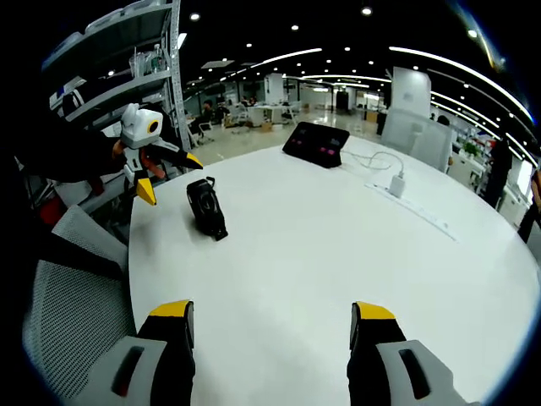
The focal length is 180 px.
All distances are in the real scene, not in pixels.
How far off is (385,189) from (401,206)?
0.08m

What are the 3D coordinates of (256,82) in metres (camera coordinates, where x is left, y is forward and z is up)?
(0.503, 4.603, 4.324)

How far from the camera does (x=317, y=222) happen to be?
1.068 ft

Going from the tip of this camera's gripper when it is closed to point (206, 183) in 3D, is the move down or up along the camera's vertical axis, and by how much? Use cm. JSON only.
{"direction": "up", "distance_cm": 12.1}

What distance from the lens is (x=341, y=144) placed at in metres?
0.50

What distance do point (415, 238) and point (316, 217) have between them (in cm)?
21.3

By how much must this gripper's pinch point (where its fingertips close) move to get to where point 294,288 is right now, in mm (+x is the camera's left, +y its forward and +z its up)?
(-26, 97, -33)

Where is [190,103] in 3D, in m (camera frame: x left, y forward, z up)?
(2.500, 4.298, 3.462)

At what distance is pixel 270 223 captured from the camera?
32.8cm

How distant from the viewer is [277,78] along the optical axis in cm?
423.6

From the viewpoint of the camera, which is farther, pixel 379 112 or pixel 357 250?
pixel 379 112

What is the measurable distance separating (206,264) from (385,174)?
57.0 cm

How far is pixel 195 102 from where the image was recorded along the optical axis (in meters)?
4.34

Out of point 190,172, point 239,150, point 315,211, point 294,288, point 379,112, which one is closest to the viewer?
point 294,288

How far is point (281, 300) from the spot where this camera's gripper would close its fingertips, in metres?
0.10

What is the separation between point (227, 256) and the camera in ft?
0.89

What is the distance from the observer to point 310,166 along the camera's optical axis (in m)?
0.54

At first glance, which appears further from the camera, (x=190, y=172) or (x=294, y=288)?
(x=190, y=172)

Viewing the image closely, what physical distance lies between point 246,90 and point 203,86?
141.4 centimetres

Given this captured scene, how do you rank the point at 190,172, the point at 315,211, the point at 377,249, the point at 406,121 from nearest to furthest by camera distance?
the point at 377,249 < the point at 315,211 < the point at 190,172 < the point at 406,121

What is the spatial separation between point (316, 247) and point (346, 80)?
633.2 centimetres

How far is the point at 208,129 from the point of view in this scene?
153.71 inches

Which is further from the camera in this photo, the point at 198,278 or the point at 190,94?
the point at 190,94

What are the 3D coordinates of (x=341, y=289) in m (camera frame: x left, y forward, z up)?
(-0.093, 0.213, -0.098)

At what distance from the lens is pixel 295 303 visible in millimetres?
204

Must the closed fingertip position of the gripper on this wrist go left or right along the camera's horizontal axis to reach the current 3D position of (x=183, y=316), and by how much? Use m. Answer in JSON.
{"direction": "left", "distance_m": 0.052}

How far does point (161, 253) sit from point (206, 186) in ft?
0.49
